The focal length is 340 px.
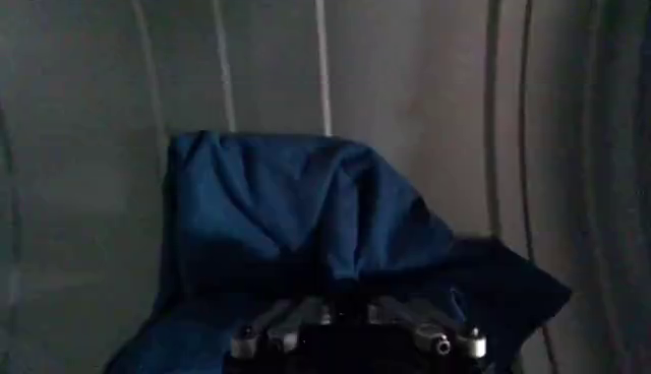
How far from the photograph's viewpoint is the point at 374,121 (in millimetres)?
205

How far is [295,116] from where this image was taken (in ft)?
0.66

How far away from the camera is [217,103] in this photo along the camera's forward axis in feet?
0.67

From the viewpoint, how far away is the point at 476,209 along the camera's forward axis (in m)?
0.21

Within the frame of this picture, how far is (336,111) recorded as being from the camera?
0.668 feet

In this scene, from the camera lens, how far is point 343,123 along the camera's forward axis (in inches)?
8.01

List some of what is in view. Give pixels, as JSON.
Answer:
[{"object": "ribbed drum wall", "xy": [427, 92]}]

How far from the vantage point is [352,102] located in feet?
0.67
